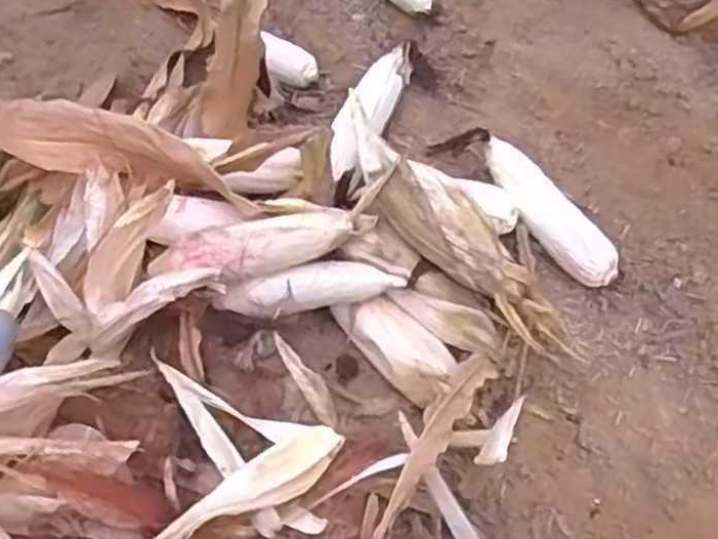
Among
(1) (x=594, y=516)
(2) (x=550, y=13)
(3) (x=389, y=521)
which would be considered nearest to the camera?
(3) (x=389, y=521)

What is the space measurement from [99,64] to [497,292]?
675 mm

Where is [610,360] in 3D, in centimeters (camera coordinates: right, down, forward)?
(26.6, 9.6, 77.6)

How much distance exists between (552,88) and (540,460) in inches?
17.25

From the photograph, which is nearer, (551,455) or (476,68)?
(551,455)

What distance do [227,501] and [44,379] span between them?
0.196 meters

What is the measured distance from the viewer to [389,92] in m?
0.919

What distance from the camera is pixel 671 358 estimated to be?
771 mm

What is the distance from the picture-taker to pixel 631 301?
0.800m

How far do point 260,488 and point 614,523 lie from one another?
355 millimetres

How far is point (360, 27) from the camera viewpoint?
101.7cm

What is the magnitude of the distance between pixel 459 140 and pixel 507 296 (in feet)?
0.769

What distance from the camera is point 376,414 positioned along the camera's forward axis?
30.83 inches

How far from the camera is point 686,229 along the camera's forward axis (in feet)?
2.576

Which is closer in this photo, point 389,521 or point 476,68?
point 389,521

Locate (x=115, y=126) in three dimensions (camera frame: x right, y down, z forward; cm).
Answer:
(-26.8, -15.7, 81.3)

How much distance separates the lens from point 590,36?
3.071ft

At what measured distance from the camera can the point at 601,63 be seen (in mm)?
896

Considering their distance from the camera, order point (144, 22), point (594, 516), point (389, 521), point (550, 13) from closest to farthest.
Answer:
point (389, 521), point (594, 516), point (550, 13), point (144, 22)

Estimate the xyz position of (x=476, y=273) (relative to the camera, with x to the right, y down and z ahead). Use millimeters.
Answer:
(119, 4, 744)

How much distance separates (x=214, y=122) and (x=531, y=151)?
0.382m

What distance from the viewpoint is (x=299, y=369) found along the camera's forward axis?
0.770 meters

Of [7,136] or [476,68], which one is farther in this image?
[476,68]
